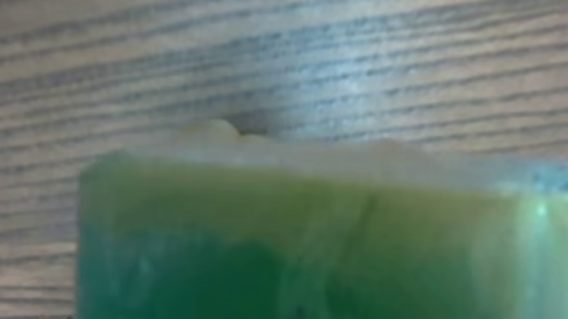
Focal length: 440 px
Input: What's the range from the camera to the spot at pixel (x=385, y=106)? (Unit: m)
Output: About 0.181 metres
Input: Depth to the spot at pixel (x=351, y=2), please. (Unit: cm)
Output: About 17.8 centimetres
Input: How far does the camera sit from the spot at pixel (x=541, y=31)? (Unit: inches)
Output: About 7.2 inches
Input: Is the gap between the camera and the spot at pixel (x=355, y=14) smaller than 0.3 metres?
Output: Yes
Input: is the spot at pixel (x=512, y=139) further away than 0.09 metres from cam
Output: Yes
